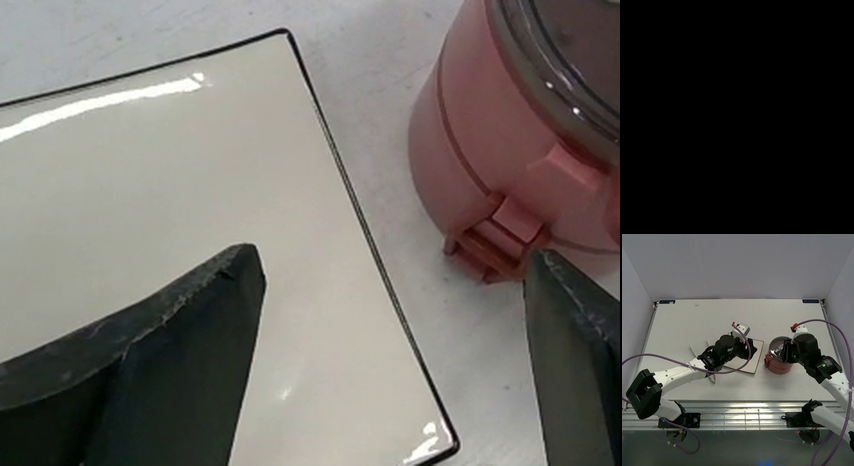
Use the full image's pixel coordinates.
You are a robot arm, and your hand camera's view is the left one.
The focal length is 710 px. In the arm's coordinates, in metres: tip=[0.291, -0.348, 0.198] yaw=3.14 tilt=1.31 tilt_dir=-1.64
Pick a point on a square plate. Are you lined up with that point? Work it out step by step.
Square plate: pixel (126, 214)
Spot straight below the gripper: (302, 381)
Error right in the picture ≈ -0.085 m
Error up in the picture ≈ 0.072 m
Picture right, in the arm's axes = (cos(yaw), sin(yaw)) = (cos(3.14), sin(3.14)) = (-1.000, 0.002)
Picture up, in the arm's axes = (-sin(yaw), cos(yaw)) = (-0.002, -1.000)
Move = error right * picture right + error up * picture up = -0.085 * (-1.000, 0.002) + 0.072 * (-0.002, -1.000) = (0.085, -0.072) m
New position = tip + move = (0.291, -0.348) + (0.085, -0.072) = (0.376, -0.420) m
Length of the move = sqrt(0.085^2 + (-0.072)^2) = 0.111 m
Lined up (within 0.02 m)? 0.111 >= 0.02, so no
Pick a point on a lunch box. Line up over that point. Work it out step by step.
Lunch box: pixel (563, 151)
Spot straight below the gripper: (302, 381)
Error right in the picture ≈ 0.068 m
Error up in the picture ≈ 0.058 m
Picture right, in the arm's axes = (cos(yaw), sin(yaw)) = (cos(3.14), sin(3.14)) = (-1.000, 0.002)
Picture up, in the arm's axes = (-sin(yaw), cos(yaw)) = (-0.002, -1.000)
Move = error right * picture right + error up * picture up = 0.068 * (-1.000, 0.002) + 0.058 * (-0.002, -1.000) = (-0.068, -0.058) m
New position = tip + move = (0.291, -0.348) + (-0.068, -0.058) = (0.223, -0.406) m
Length of the move = sqrt((-0.068)^2 + (-0.058)^2) = 0.089 m
Already lined up (within 0.02 m)? 0.089 >= 0.02, so no
